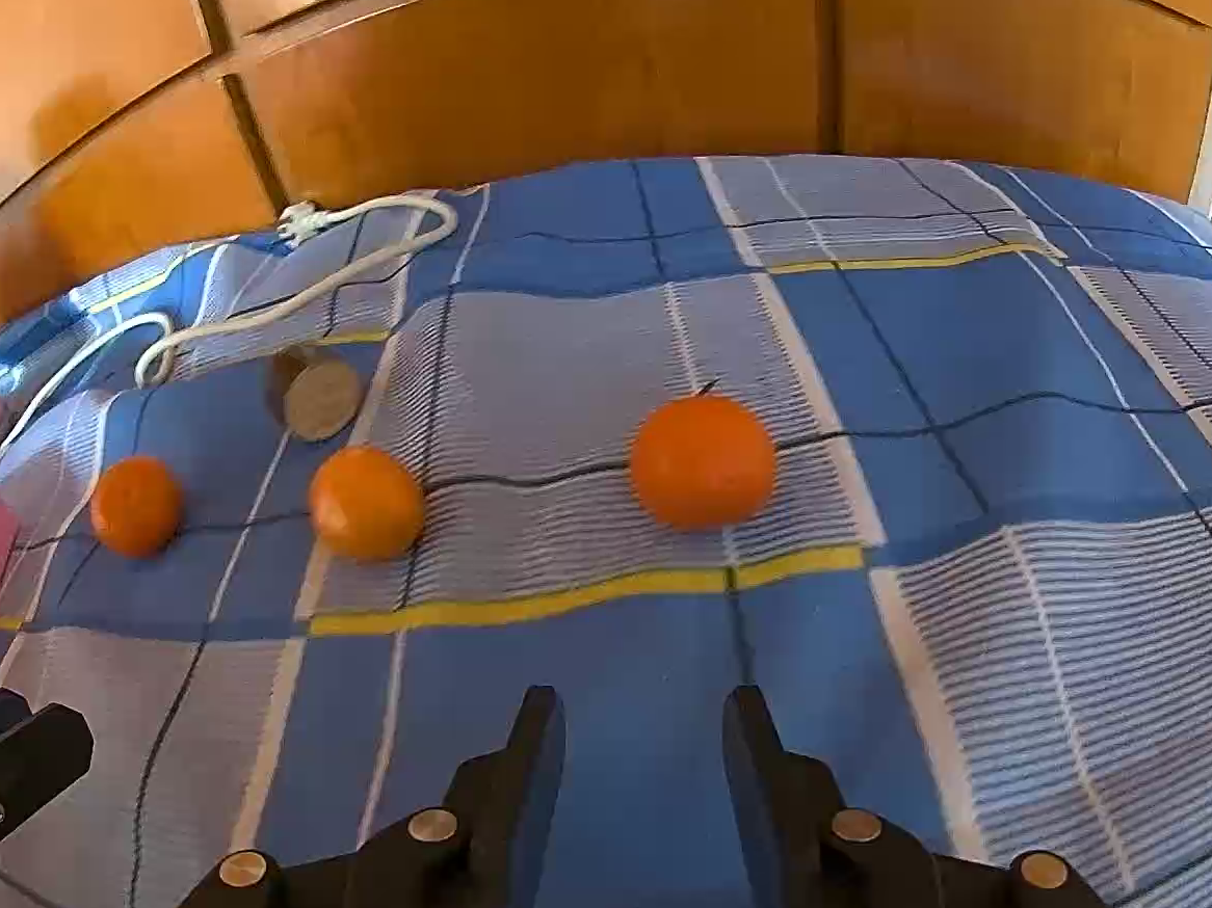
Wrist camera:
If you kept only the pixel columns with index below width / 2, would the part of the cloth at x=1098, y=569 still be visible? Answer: No.
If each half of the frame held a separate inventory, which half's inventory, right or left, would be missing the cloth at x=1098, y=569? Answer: Left.
